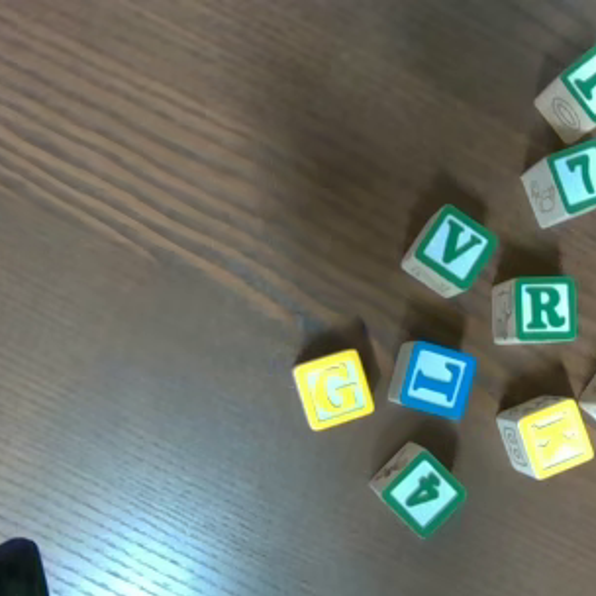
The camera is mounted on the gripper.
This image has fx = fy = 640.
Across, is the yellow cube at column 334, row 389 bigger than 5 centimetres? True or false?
false
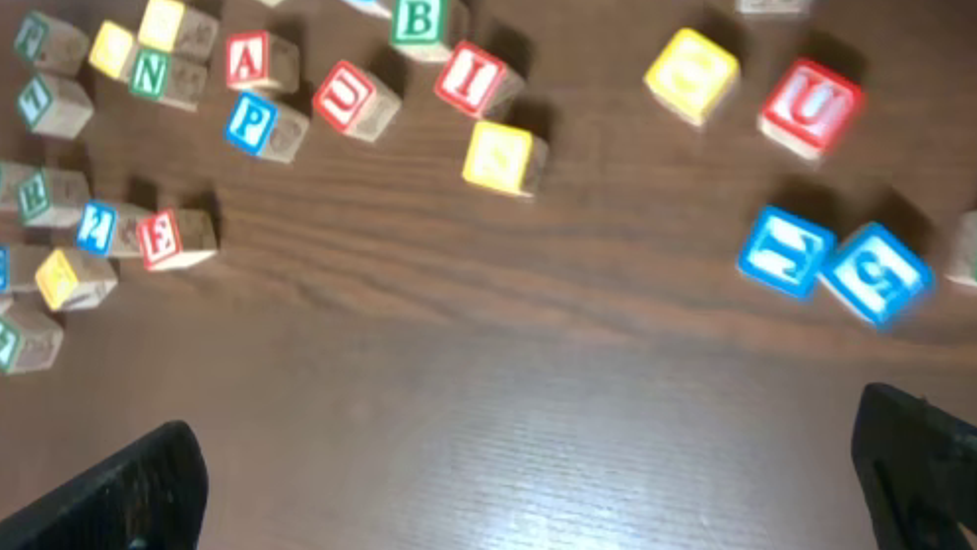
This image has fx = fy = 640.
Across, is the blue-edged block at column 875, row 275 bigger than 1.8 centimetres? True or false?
true
